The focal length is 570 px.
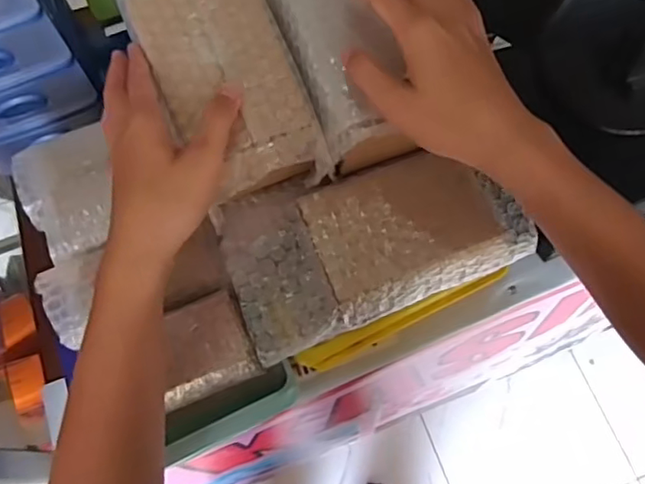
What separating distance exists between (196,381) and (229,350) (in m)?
0.032

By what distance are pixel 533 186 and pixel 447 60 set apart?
0.085 metres

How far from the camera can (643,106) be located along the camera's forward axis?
1.901 feet

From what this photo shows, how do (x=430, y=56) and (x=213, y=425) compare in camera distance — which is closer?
(x=430, y=56)

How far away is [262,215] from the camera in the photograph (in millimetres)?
421

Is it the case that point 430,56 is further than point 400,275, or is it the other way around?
point 400,275

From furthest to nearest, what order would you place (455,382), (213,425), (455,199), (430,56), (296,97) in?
(455,382), (213,425), (455,199), (296,97), (430,56)

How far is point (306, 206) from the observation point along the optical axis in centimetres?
41.0

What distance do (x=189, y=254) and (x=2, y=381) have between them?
217 millimetres

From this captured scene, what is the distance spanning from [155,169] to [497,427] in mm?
1127

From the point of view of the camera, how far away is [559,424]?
120.6cm

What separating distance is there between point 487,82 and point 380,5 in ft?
0.249

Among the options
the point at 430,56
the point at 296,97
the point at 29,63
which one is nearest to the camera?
the point at 430,56

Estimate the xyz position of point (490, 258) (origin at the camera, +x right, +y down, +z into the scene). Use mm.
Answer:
(124, 12, 415)

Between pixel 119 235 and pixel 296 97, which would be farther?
pixel 296 97

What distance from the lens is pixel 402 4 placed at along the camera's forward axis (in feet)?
1.056

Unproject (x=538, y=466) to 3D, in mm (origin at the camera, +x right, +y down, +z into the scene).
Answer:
(468, 487, 1211)

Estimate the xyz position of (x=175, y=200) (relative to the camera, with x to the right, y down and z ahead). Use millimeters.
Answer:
(-79, -22, 318)

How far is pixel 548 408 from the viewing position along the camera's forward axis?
1.213m

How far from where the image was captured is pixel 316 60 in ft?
1.239

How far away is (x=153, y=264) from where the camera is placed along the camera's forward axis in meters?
0.312

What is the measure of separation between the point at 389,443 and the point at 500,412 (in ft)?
0.835

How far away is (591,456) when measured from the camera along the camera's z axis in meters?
1.173
